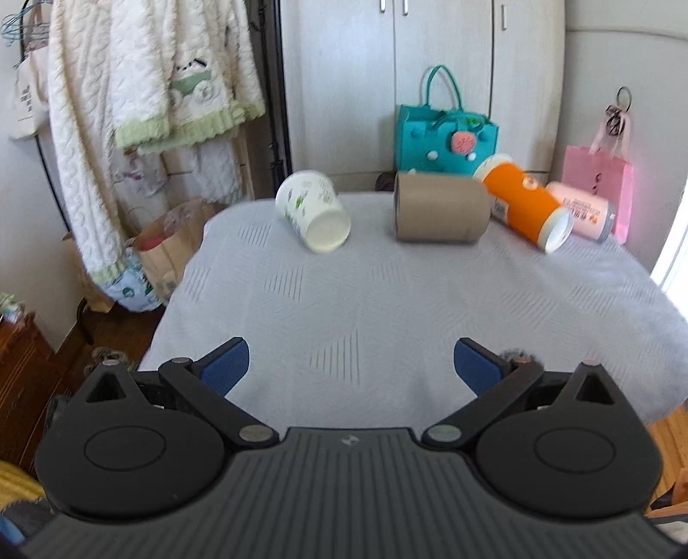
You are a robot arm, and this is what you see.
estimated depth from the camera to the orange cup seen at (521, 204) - 13.7 inches
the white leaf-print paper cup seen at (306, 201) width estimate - 2.3 inches
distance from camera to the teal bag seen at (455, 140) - 31.7 inches
